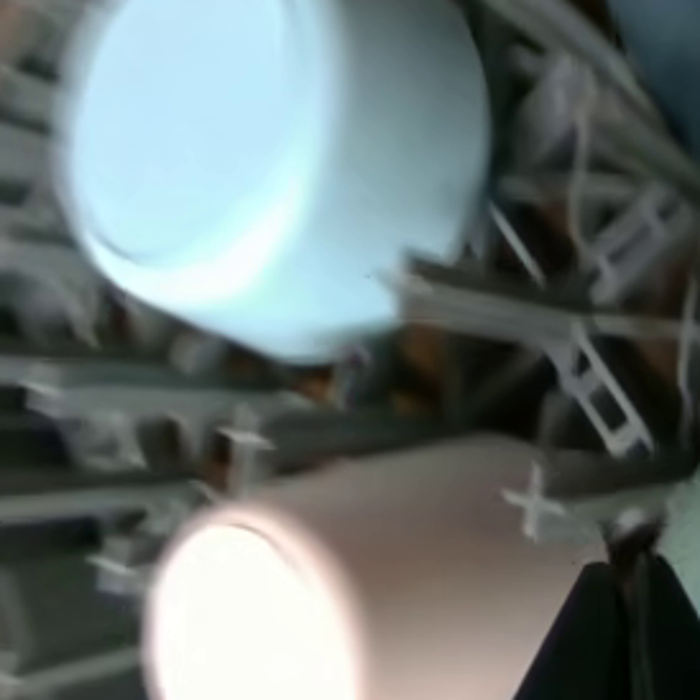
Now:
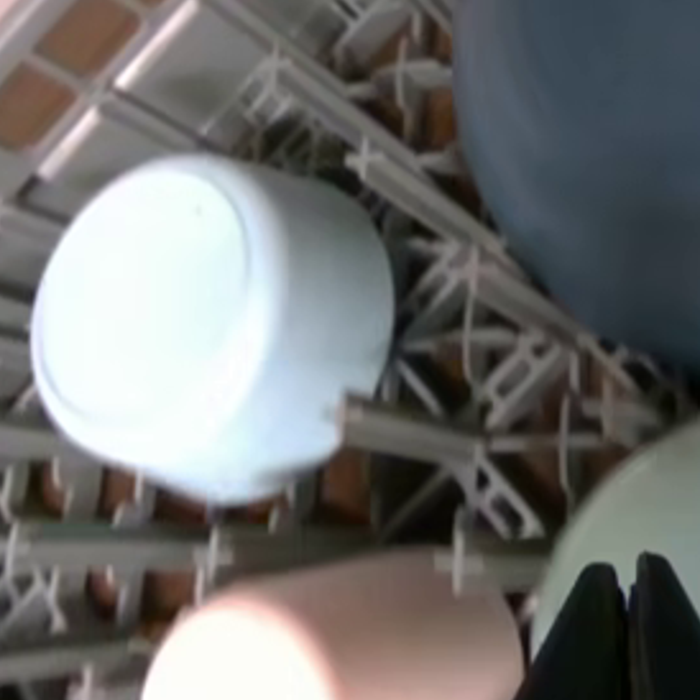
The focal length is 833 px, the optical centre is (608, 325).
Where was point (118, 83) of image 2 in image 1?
out of view
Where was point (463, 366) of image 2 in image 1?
[569, 222]
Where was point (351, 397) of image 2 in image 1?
[416, 261]
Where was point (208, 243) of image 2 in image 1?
[252, 41]
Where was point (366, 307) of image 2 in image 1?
[450, 136]
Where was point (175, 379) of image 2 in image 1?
[209, 214]
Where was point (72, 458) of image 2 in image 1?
hidden
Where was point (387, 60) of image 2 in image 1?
out of view
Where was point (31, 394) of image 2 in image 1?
hidden
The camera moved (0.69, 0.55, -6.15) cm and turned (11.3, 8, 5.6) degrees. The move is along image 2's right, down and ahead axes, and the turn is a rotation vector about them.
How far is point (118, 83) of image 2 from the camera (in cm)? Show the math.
In image 1: out of view, so can't triangulate
Estimated depth ≈ 33.3 cm
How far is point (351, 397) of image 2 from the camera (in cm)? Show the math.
In image 1: (416, 261)
Lens distortion: small
Corrected for the turn = (416, 261) rotated by (-11.3, -8, -5.6) degrees = (289, 453)
Parallax in x = 289 - 351 = -62 px
Pixels from centre = 289 - 608 = -319 px
Depth = (focal length · move right - pixels from centre · move ahead) / parallax = (833 · 0.69 - (-319) · (-6.15)) / (-62) = (574.77 - 1961.85) / (-62) = -1387.08 / (-62) = 22.4 cm
